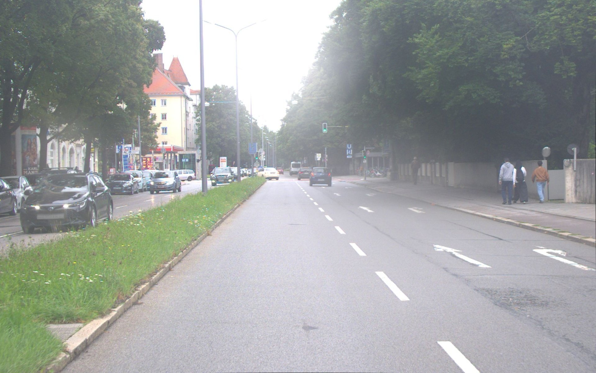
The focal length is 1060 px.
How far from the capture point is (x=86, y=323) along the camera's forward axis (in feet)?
31.5

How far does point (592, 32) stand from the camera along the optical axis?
38.1 m

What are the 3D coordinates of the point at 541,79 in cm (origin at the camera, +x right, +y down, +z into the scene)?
(1013, -422, 4385)

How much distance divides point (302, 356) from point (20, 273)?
4200 millimetres

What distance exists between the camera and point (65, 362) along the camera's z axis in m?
7.36

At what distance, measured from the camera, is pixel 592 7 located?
3807 cm

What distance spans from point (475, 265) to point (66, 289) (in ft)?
25.8

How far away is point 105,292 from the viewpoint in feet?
33.9

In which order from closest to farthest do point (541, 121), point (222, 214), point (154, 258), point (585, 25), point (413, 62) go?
point (154, 258)
point (222, 214)
point (585, 25)
point (541, 121)
point (413, 62)

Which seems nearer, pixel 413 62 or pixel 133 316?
pixel 133 316

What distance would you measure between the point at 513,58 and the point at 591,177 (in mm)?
5399

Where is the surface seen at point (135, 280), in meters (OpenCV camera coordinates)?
(-1.76, 1.07, 11.68)

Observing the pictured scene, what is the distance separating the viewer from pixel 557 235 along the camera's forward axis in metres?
24.7

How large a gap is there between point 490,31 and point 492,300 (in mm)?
30404

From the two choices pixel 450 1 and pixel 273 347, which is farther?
pixel 450 1

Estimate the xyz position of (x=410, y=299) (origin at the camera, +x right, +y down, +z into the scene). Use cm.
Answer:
(134, 135, 1244)

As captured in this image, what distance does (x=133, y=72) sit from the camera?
57479mm

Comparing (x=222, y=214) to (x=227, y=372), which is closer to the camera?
(x=227, y=372)

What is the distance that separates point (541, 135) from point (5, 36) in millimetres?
21927

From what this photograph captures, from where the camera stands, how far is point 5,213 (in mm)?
35998

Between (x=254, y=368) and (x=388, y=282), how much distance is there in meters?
6.02

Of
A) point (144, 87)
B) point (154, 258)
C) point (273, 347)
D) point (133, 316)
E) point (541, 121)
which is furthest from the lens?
point (144, 87)

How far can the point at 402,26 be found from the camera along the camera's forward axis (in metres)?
44.5
